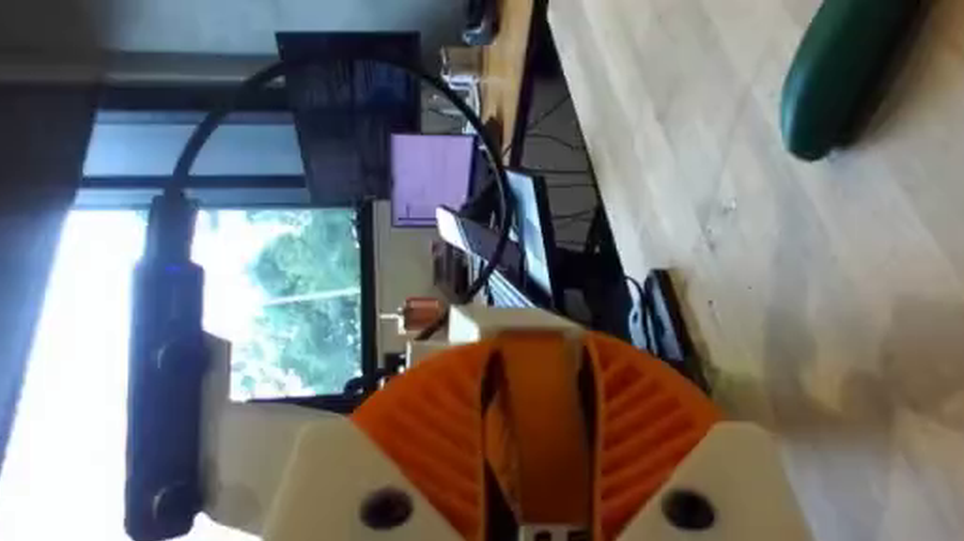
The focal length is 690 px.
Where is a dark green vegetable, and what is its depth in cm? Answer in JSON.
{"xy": [850, 76], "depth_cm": 27.1}
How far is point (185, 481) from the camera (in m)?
0.313
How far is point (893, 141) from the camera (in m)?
0.270
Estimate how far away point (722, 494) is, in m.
0.115
